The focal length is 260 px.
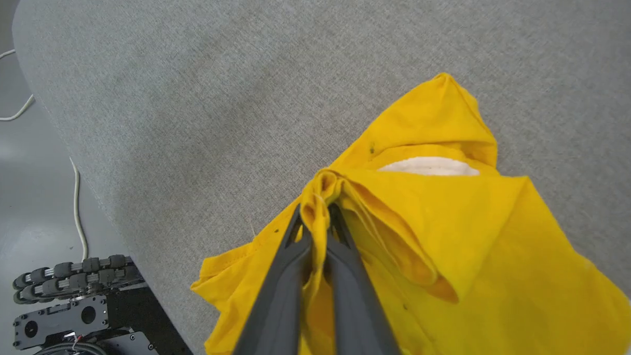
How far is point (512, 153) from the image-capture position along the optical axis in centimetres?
12.1

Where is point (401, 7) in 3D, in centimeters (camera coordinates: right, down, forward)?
(5.4, -10.6, 16.5)

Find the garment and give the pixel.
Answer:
(453, 239)

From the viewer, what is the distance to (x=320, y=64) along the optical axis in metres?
0.166

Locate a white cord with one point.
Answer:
[76, 196]

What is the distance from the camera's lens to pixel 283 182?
149mm

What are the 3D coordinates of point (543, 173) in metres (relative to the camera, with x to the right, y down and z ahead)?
(0.105, -0.002, 0.114)

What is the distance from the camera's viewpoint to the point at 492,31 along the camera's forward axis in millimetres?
144

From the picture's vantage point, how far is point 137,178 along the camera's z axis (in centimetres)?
19.2

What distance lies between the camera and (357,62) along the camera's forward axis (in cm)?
15.9

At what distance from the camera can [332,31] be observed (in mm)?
172

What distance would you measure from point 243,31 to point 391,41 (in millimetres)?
107

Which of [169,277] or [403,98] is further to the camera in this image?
[169,277]

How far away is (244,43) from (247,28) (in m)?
0.013

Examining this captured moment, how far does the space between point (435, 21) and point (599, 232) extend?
13.8 centimetres

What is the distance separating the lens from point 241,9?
0.663 feet

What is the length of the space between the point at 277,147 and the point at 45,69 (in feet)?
1.056

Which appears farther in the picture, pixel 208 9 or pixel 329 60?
pixel 208 9

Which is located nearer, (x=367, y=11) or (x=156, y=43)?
(x=367, y=11)
